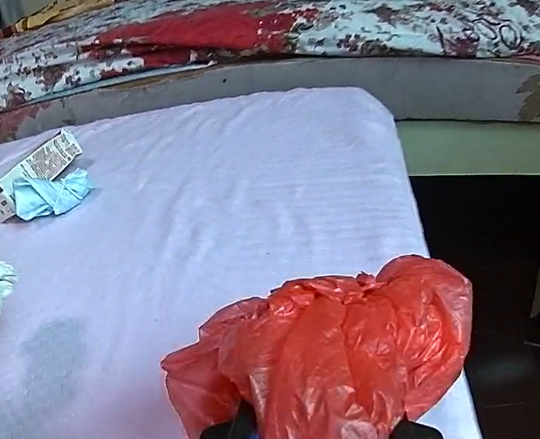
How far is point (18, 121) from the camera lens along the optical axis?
0.641 m

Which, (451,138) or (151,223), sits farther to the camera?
(451,138)

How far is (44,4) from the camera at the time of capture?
6.043ft

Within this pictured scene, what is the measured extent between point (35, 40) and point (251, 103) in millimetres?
816

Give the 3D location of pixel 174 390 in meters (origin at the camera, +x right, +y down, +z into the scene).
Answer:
(-0.029, 0.049, 0.123)

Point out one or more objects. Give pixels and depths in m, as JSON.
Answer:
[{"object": "bed", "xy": [386, 44], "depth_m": 0.556}, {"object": "crumpled red plastic bag", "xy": [335, 390], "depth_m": 0.089}]

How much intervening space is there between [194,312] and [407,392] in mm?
181

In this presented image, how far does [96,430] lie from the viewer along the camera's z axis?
20.5cm

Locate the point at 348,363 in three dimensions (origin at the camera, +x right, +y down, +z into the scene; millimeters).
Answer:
(17, 32, 96)

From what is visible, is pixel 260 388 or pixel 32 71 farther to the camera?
pixel 32 71

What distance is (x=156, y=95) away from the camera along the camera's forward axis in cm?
61.3

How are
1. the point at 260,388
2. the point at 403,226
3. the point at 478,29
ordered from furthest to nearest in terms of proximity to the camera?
the point at 478,29, the point at 403,226, the point at 260,388

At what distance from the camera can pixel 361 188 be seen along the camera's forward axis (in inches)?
13.78

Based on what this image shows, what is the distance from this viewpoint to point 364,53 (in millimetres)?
567

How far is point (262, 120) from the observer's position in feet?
1.587

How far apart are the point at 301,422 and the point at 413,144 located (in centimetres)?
62.8

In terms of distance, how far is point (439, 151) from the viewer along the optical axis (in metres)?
0.660

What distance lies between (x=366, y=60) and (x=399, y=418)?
0.560m
